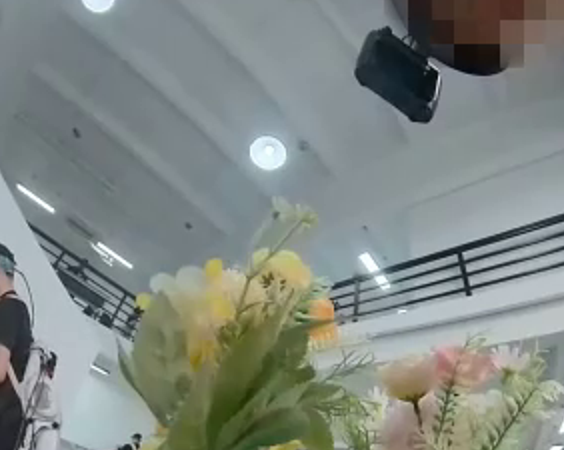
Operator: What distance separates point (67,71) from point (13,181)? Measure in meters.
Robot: 3.61 metres
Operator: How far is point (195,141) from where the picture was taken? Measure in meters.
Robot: 5.77 metres
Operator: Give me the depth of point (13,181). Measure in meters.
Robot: 6.23 metres
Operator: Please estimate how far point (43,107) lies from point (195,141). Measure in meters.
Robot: 3.32 metres
